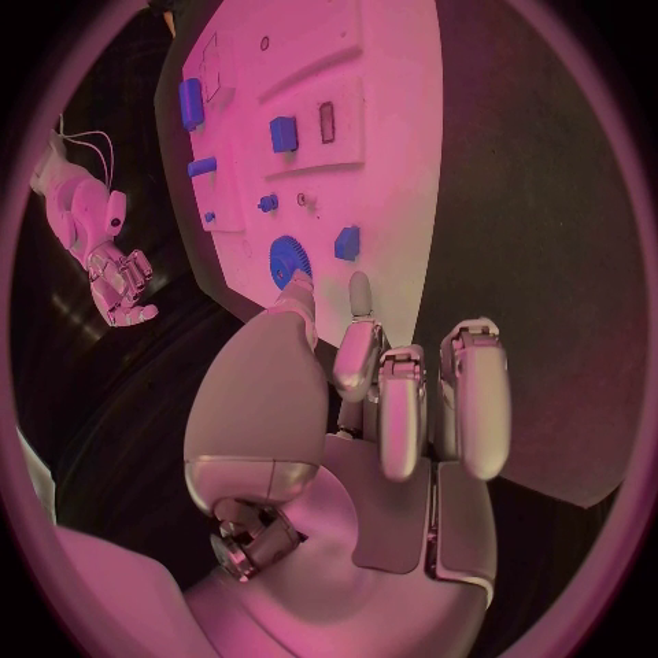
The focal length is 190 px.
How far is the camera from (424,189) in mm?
100

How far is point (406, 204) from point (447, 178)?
0.104 feet

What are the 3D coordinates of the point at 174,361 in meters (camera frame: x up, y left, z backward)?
(-0.142, 0.893, -0.846)

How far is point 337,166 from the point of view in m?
0.124

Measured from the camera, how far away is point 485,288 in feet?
0.348

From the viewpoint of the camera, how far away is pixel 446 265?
117 mm

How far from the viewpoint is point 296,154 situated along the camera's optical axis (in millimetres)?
129

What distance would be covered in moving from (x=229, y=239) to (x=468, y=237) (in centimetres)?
31.8

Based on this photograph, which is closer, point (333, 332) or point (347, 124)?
point (347, 124)

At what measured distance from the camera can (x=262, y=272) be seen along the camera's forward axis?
0.859 ft

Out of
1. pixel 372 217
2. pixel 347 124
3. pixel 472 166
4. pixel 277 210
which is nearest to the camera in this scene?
pixel 472 166

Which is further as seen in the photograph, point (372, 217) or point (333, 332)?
point (333, 332)

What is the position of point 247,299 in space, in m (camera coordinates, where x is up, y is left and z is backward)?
(0.047, 0.163, -0.341)

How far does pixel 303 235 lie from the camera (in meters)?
0.181

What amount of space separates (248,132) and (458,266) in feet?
0.738

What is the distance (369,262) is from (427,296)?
5.3 cm

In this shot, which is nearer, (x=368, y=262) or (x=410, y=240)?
(x=410, y=240)

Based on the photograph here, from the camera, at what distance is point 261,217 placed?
0.203 metres

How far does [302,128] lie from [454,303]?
0.161 metres

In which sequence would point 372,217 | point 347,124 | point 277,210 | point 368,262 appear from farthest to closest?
point 277,210 → point 368,262 → point 372,217 → point 347,124

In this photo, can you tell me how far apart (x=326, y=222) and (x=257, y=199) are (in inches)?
3.98

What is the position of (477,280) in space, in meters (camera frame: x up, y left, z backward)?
(0.028, -0.103, -0.107)

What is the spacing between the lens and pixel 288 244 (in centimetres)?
18.6
